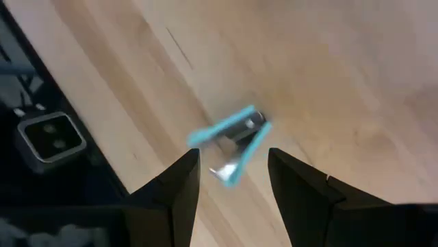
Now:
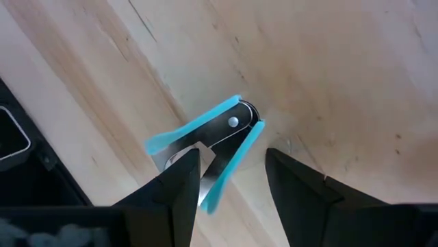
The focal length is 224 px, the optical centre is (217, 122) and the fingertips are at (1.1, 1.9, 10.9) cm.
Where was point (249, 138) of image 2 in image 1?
[259, 135]
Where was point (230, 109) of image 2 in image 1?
[247, 115]
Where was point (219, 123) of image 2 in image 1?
[239, 125]
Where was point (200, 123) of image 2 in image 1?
[226, 124]
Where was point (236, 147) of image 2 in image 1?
[249, 141]
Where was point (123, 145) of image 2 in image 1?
[161, 143]
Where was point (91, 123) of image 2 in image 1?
[135, 126]
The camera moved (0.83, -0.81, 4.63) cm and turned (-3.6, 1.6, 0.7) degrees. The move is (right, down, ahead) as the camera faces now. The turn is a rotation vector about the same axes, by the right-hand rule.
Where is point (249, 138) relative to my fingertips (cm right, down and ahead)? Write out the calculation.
In image 1: (259, 135)
Lens distortion: small
With the camera's turn undone = (259, 135) rotated by (3.6, -1.6, -0.7) degrees = (253, 120)
Disparity in y = 120 − 138 = -18 px
Pixels from centre = 120 − 122 = -2 px
Depth = (focal length × move down − pixels from centre × move ahead) ÷ disparity = (224 × (-0.81) − (-2) × 4.63) ÷ (-18) = (-181.44 − (-9.26)) ÷ (-18) = -172.18 ÷ (-18) = 9.6 cm
Right of the camera = (x − centre x) × depth ÷ focal length = (249 − 217) × 9.6 ÷ 224 = 1.4 cm
Down from the camera = (y − centre y) × depth ÷ focal length = (138 − 122) × 9.6 ÷ 224 = 0.7 cm
From the fingertips = (right, down, depth) − fingertips = (1.4, 0.7, 9.6) − (1.1, 1.9, 10.9) = (0.3, -1.2, -1.3) cm
Would the fingertips close on that exact spot? maybe
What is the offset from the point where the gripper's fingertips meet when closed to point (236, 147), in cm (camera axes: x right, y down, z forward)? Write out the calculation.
In image 1: (249, 141)
Lens distortion: small
With the camera's turn undone = (249, 141) rotated by (3.6, -1.6, -0.7) degrees = (243, 126)
Disparity in y = 126 − 147 = -21 px
Pixels from centre = 126 − 122 = 4 px
Depth = (focal length × move down − pixels from centre × move ahead) ÷ disparity = (224 × (-0.81) − 4 × 4.63) ÷ (-21) = (-181.44 − 18.52) ÷ (-21) = -199.96 ÷ (-21) = 9.5 cm
Right of the camera = (x − centre x) × depth ÷ focal length = (236 − 217) × 9.5 ÷ 224 = 0.8 cm
Down from the camera = (y − centre y) × depth ÷ focal length = (147 − 122) × 9.5 ÷ 224 = 1.1 cm
From the fingertips = (right, down, depth) − fingertips = (0.8, 1.1, 9.5) − (1.1, 1.9, 10.9) = (-0.3, -0.8, -1.4) cm
Would the fingertips close on that exact spot? maybe
